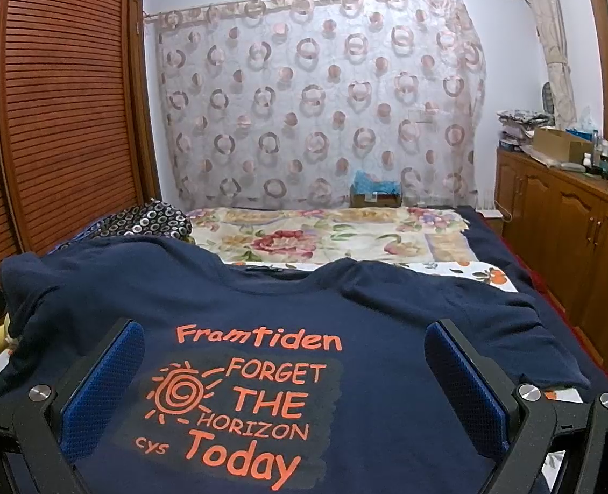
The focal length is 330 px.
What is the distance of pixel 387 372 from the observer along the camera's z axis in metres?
0.281

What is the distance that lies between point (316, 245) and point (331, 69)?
1.325m

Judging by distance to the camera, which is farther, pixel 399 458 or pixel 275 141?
pixel 275 141

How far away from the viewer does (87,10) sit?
0.820m

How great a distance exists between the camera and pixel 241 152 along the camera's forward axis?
2.192 m

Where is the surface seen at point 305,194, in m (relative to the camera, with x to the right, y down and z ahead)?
(0.014, -0.358, 2.254)

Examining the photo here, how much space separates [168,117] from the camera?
214.0 cm

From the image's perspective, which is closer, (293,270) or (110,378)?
(110,378)

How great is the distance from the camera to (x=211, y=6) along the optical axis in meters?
1.800

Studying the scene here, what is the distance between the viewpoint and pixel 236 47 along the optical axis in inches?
75.11

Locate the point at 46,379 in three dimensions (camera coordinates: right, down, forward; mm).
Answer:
(-270, 147, 253)

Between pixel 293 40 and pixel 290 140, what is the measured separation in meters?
0.687

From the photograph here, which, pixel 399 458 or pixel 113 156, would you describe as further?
pixel 113 156

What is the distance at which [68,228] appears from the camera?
93.4cm

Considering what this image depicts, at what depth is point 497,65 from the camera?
1704mm

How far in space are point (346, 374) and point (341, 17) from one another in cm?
217.2

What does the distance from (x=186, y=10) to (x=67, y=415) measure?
2584 mm

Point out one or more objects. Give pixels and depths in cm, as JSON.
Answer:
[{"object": "floral quilt", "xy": [320, 237], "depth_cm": 130.7}, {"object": "wooden wardrobe", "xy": [44, 103], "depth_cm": 74.9}, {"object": "navy T-shirt", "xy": [368, 318], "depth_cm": 35.8}]
